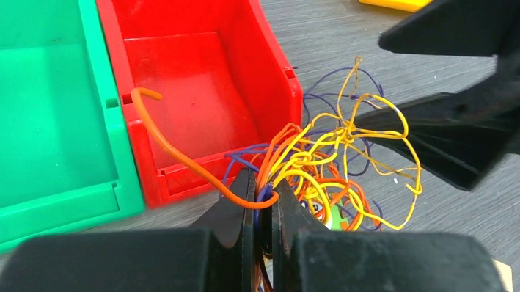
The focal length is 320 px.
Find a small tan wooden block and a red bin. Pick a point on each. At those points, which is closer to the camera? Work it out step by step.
Small tan wooden block: pixel (504, 268), depth ≈ 3.2 cm
Red bin: pixel (195, 48), depth ≈ 31.5 cm
Depths: 3.2 < 31.5
Closer: small tan wooden block
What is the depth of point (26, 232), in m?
0.187
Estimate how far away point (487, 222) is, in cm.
33.1
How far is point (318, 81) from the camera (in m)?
0.346
